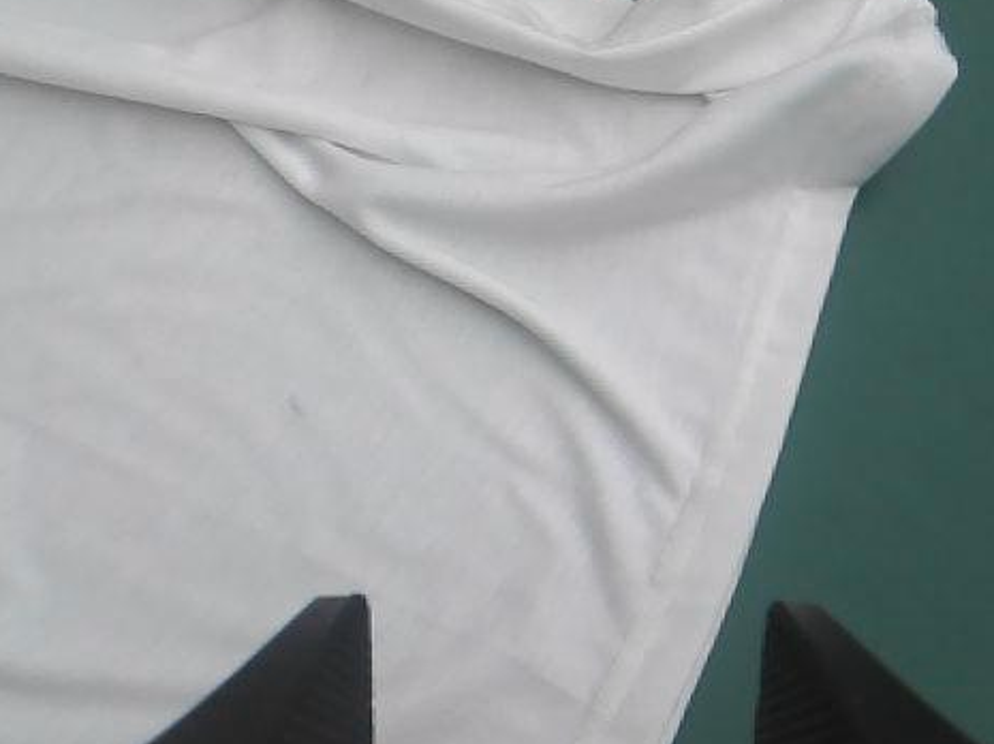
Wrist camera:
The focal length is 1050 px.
1. Is the hem at [697, 535] still farther away than 30 centimeters along the line the tool tip is pointing?
a. No
b. Yes
a
2. Determine the left-right offset of the hem at [697, 535] from the fingertips.
a. right: 4.1 centimeters
b. left: 4.1 centimeters
a
